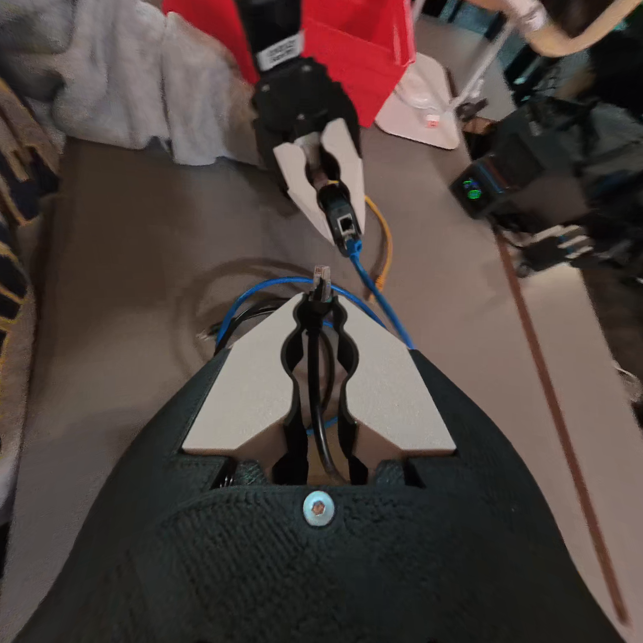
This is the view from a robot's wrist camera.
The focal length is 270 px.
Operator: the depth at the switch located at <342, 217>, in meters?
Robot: Around 0.231 meters.
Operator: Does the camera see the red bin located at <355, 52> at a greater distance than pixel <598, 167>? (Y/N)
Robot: N.
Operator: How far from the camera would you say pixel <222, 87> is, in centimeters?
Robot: Around 27.9 centimeters.
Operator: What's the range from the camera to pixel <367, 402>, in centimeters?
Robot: Around 7.6 centimeters.
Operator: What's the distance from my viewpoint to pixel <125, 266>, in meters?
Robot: Around 0.269 meters.
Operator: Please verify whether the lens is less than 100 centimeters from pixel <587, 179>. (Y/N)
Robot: N.
